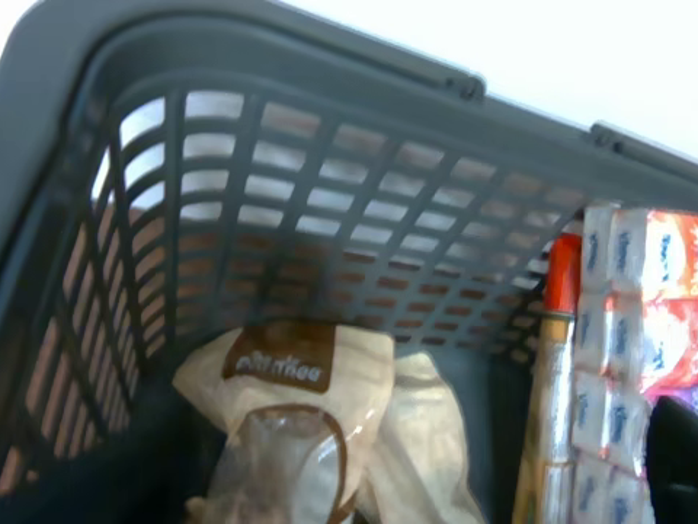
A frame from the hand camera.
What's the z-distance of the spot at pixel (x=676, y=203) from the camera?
29.9 centimeters
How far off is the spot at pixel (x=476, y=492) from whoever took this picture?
37.1 centimeters
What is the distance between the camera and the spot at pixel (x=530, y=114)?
24.4 centimeters
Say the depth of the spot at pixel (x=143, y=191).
21.5 centimeters
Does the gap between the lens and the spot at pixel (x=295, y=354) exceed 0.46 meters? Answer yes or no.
No
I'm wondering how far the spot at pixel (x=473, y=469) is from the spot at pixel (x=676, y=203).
25.6 centimeters
